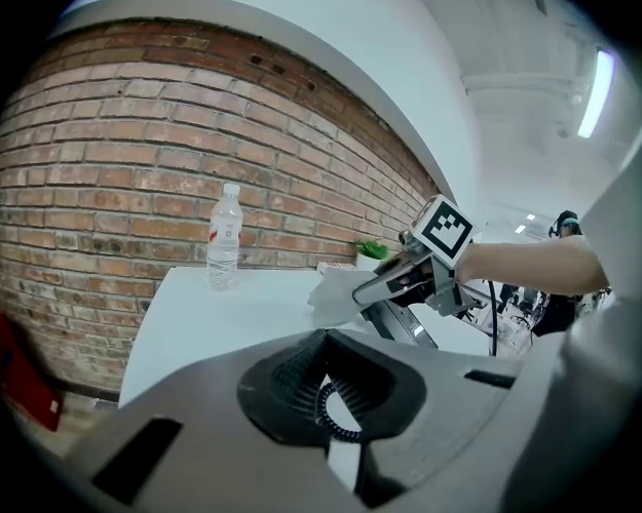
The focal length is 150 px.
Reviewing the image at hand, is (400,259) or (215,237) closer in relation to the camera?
(400,259)

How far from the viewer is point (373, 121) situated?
52.0 centimetres

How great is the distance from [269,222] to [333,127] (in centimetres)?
39.8

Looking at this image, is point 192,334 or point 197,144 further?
point 197,144

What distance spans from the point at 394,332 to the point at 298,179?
0.474 m

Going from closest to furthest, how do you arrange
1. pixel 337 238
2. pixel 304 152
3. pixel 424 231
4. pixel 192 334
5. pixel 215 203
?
pixel 424 231 → pixel 192 334 → pixel 215 203 → pixel 304 152 → pixel 337 238

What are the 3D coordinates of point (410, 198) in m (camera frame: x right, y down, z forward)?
(0.552, -0.359, 0.845)

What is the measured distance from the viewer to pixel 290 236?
1.647ft

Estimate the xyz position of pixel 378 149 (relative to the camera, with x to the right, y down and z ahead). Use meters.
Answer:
(0.256, -0.481, 0.586)

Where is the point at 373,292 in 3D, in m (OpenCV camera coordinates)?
(0.076, 0.054, 0.217)

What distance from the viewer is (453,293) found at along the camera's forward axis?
0.180 metres

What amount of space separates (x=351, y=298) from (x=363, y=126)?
659 mm

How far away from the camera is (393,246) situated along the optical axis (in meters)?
0.895

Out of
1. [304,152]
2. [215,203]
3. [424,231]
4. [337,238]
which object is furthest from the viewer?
[337,238]

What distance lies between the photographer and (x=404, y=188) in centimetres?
77.7

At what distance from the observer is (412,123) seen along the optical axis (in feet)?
1.485

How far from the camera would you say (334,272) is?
254 mm

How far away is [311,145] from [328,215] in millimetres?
250

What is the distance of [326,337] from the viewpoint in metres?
0.098

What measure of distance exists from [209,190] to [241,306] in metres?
0.301

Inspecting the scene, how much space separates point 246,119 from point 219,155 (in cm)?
12.4

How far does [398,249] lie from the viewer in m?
0.935

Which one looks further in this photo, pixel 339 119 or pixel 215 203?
pixel 339 119
